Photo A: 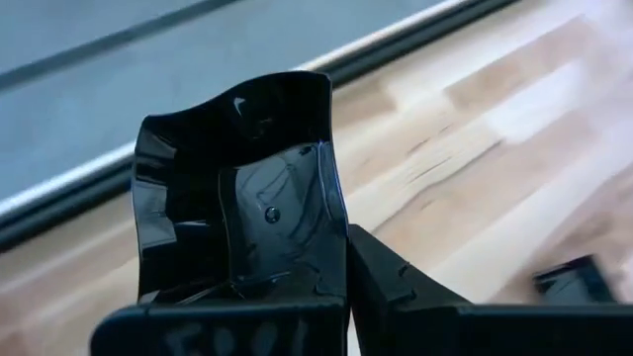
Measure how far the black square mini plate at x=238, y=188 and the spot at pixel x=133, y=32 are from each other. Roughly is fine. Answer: 61 inches
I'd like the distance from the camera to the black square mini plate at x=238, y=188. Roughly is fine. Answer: 6 inches
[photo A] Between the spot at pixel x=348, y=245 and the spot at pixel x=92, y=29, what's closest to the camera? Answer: the spot at pixel x=348, y=245
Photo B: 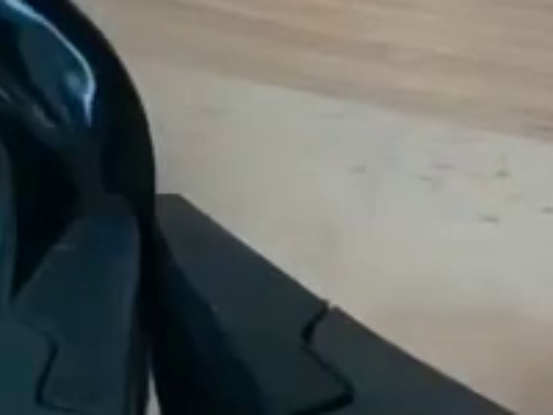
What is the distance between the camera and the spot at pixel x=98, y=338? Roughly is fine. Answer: 3 inches
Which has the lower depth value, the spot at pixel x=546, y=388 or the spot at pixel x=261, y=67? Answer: the spot at pixel x=261, y=67
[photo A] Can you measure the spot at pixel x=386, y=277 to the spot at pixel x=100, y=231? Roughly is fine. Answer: 10 inches
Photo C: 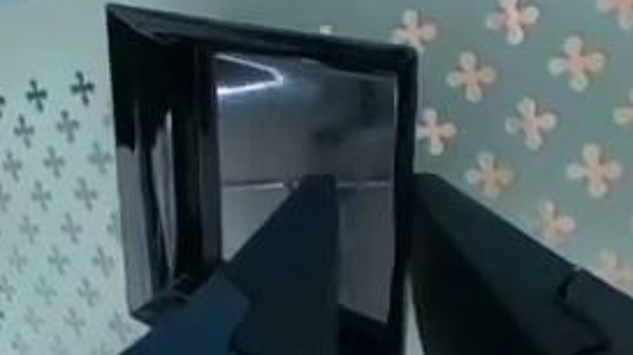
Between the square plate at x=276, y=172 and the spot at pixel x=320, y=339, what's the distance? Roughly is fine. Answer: 2 inches
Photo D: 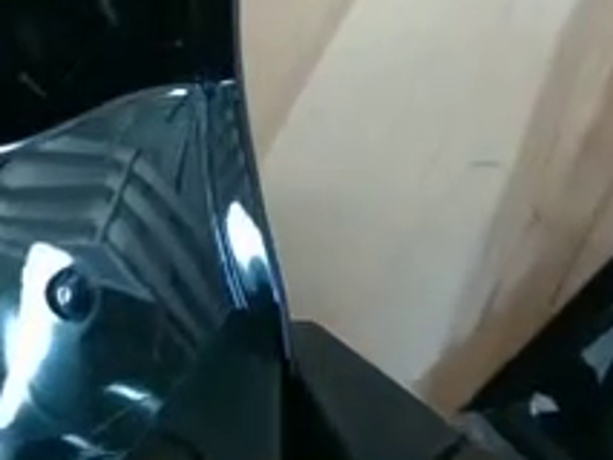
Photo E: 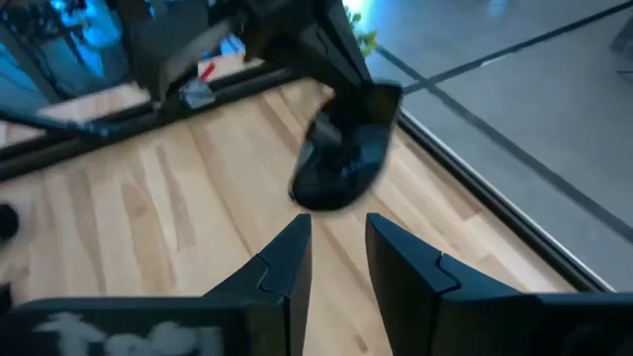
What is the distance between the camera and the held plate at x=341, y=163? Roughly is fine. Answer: 9 inches
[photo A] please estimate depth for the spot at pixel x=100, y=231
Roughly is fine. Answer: 10 inches
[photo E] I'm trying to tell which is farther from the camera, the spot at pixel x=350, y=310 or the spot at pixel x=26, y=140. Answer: the spot at pixel x=26, y=140
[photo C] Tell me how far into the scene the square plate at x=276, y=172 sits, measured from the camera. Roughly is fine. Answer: 5 inches
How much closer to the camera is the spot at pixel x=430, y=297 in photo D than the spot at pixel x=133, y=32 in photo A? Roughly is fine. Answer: 47 inches
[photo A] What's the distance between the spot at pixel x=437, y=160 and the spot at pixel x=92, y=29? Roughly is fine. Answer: 64 inches
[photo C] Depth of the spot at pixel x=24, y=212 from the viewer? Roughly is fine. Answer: 7 inches
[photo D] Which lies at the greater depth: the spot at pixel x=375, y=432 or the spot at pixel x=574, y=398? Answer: the spot at pixel x=574, y=398
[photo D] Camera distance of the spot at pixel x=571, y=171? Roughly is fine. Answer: 6 inches
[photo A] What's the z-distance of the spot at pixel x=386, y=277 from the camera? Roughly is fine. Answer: 3 inches
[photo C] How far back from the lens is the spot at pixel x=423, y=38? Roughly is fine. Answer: 5 inches
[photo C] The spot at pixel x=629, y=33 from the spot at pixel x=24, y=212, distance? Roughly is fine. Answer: 6 inches
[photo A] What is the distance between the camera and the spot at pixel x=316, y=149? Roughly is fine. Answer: 5 inches
